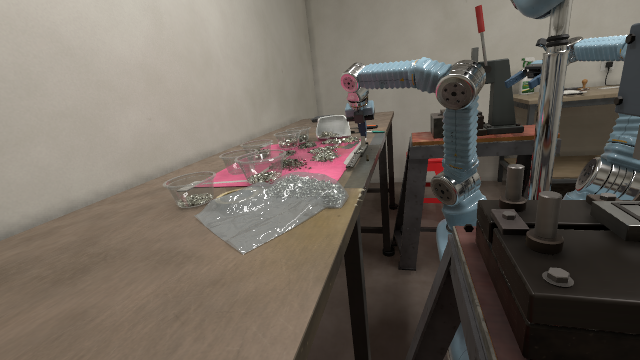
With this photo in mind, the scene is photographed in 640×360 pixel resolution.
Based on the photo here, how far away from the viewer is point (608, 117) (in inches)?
88.92

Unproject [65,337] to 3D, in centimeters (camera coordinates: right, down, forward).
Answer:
(-28.7, 17.7, 32.6)

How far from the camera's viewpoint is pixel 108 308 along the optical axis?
365mm

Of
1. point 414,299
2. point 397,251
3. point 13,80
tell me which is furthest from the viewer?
point 397,251

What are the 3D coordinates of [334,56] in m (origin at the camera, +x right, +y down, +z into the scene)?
(0.134, -1.139, 2.669)

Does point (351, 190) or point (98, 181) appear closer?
point (351, 190)

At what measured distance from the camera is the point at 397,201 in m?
2.438

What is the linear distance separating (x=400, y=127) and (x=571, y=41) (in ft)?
5.517

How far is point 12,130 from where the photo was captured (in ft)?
2.169

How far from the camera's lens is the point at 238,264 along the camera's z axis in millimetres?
427

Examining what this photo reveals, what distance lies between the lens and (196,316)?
0.334 meters

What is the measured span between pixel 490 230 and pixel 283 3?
7.445 feet

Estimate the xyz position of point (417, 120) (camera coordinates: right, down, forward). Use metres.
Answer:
(0.893, -0.545, 2.650)

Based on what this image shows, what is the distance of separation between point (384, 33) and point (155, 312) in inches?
105.71

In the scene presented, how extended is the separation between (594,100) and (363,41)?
5.543 feet

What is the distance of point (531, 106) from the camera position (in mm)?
1877

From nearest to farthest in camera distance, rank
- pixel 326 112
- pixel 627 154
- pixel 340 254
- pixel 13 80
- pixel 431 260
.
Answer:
pixel 340 254 < pixel 13 80 < pixel 627 154 < pixel 431 260 < pixel 326 112

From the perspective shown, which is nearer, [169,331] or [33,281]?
[169,331]

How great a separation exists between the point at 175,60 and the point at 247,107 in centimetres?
52.6

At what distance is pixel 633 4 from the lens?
201.7cm

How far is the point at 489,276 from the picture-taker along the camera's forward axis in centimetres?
41.4

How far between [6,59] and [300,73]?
1.976m

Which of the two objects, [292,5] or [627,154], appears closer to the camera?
[627,154]
